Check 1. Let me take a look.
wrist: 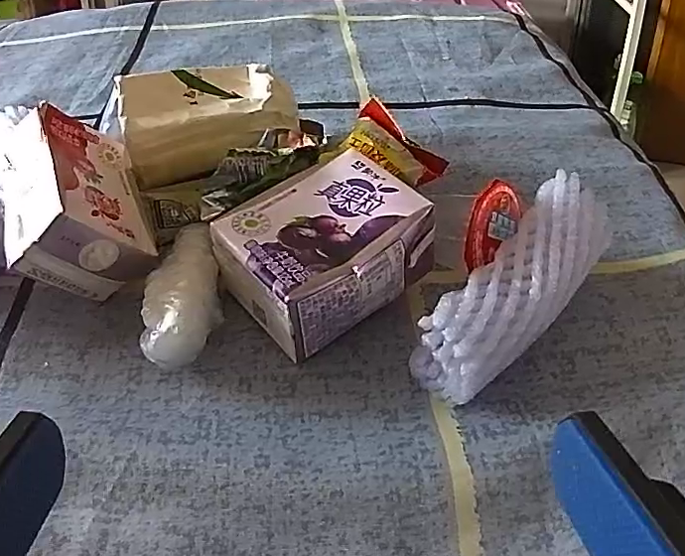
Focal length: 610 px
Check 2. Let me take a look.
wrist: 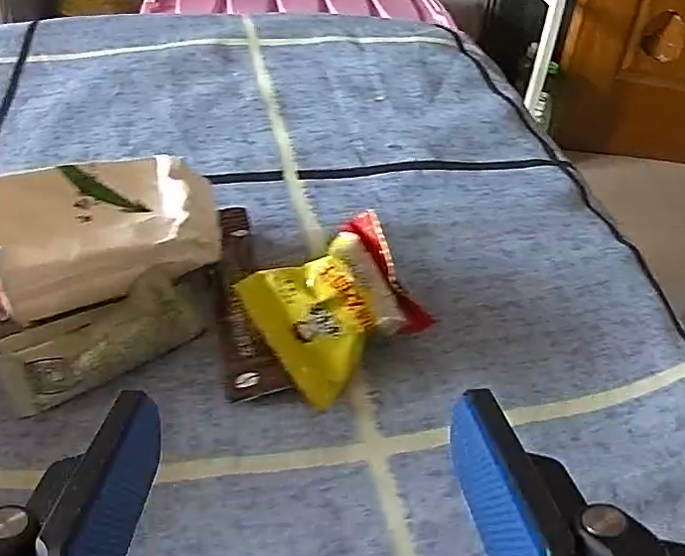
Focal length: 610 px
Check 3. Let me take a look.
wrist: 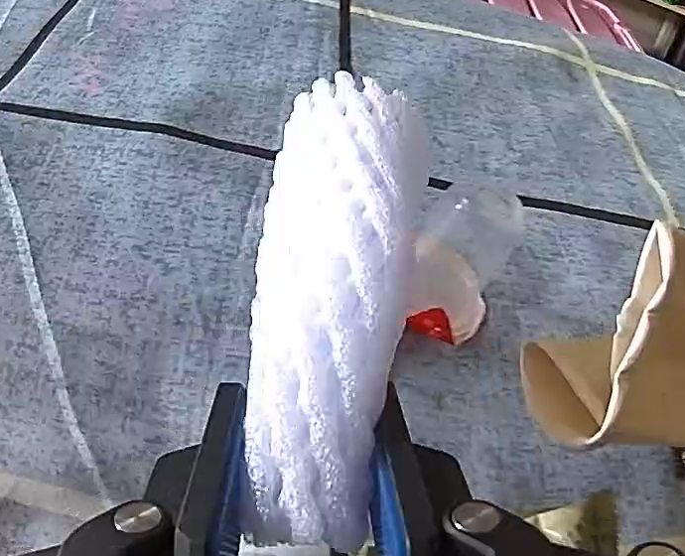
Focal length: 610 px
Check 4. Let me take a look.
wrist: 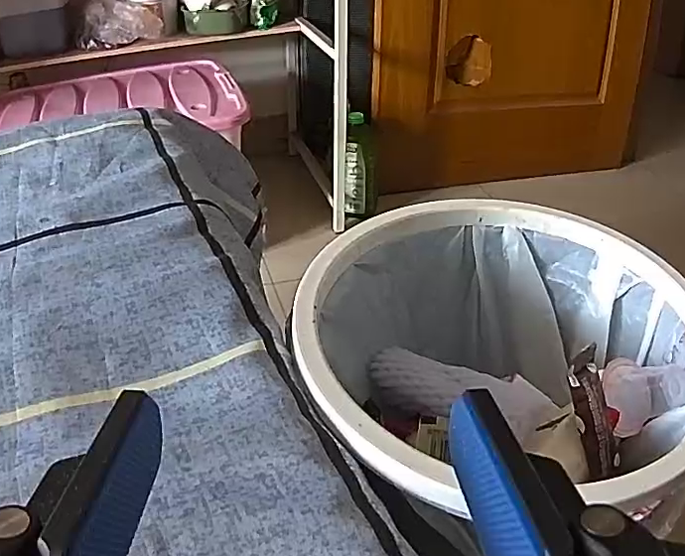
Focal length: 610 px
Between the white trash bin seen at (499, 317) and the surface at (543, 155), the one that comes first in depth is the white trash bin seen at (499, 317).
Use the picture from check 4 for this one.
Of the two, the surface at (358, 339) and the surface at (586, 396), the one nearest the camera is the surface at (586, 396).
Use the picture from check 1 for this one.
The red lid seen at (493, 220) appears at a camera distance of 238 mm.
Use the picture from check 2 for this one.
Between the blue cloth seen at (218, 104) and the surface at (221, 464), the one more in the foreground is the surface at (221, 464).
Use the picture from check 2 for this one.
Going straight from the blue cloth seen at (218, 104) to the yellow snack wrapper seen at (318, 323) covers 192 mm.
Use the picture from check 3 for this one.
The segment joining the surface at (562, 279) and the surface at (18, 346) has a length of 195 mm.
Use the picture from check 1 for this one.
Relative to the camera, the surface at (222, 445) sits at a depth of 190 mm.
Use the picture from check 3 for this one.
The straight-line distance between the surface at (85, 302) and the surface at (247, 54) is 174 mm.
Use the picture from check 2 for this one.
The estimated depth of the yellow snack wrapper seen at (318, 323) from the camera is 214 mm.
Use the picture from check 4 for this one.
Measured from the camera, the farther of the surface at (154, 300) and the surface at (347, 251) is the surface at (347, 251).
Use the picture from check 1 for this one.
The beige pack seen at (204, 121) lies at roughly 269 mm from the camera.
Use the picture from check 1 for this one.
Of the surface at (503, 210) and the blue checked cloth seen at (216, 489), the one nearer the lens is the blue checked cloth seen at (216, 489).
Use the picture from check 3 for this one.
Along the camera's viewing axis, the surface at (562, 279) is 230 mm out.
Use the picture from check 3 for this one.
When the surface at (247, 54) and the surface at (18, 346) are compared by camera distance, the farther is the surface at (247, 54).
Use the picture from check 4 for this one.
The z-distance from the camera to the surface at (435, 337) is 422 mm.
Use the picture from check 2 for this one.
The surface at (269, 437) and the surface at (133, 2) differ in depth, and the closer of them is the surface at (269, 437).
